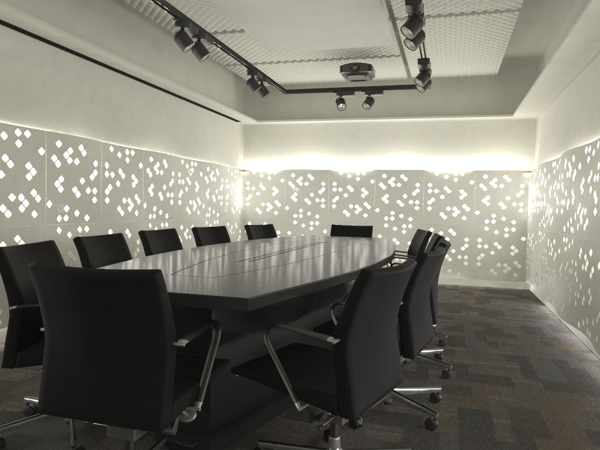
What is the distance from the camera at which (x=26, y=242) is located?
135 inches

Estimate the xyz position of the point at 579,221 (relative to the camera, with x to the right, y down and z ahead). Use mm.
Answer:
(1947, -22, 3623)

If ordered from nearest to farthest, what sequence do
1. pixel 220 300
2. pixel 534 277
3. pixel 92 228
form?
pixel 220 300 < pixel 92 228 < pixel 534 277

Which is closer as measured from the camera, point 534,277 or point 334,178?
point 534,277

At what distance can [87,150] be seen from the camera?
3975mm

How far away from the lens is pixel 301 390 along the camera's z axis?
5.24 ft

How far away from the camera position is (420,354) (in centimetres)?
299

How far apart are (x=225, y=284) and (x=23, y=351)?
2.67 feet

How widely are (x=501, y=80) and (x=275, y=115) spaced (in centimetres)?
287

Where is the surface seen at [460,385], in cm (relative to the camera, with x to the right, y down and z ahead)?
(85, 85, 276)

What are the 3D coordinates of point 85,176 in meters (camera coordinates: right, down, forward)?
(-1.64, -0.37, 3.98)

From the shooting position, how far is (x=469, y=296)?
562 centimetres

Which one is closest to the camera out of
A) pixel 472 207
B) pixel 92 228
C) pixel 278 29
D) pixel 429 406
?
pixel 429 406

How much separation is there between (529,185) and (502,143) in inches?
24.1

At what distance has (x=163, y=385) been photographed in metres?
1.41

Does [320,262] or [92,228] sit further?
[92,228]

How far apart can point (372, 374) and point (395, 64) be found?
466cm

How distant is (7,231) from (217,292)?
229 cm

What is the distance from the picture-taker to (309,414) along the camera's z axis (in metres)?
1.70

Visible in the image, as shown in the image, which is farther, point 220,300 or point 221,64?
point 221,64

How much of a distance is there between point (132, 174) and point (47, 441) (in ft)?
9.56

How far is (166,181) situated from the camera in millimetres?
5122

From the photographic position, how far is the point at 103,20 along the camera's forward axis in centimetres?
422
